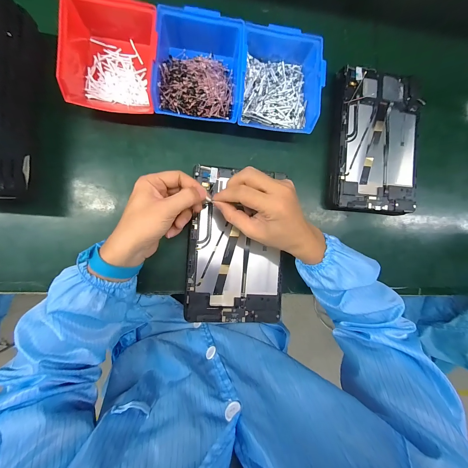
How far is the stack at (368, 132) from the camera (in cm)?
41.1
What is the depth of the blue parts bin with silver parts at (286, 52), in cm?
36.7
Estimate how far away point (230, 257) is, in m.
0.359
